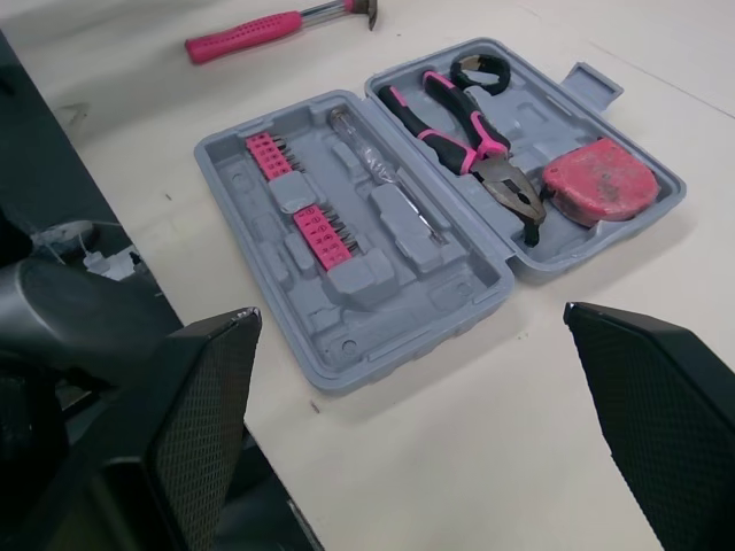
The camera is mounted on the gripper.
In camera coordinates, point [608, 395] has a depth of 9 centimeters.
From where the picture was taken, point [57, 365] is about 33 centimeters away.
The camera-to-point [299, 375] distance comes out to 24 centimeters.
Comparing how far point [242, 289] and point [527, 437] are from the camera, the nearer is point [527, 437].
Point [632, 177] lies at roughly 27 centimeters from the camera.
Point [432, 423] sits 22 centimeters from the camera.
